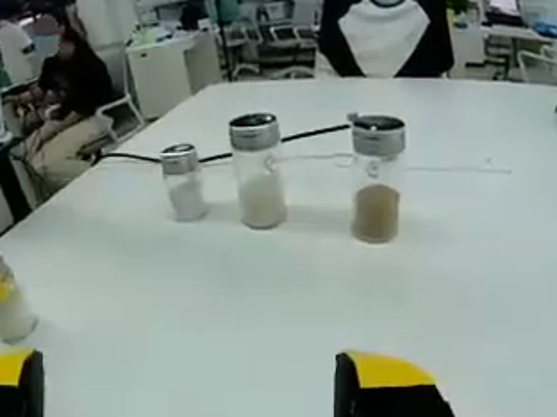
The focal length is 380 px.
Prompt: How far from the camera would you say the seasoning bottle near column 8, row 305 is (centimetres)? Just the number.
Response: 27.5

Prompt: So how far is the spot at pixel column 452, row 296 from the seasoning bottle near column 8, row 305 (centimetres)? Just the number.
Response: 41.3

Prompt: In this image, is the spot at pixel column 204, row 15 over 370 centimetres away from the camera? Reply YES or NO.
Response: YES

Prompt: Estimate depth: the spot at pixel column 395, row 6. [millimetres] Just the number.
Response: 1060

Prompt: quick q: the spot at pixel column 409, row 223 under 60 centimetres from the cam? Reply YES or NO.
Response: YES

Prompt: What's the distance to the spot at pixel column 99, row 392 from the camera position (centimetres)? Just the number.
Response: 24.8

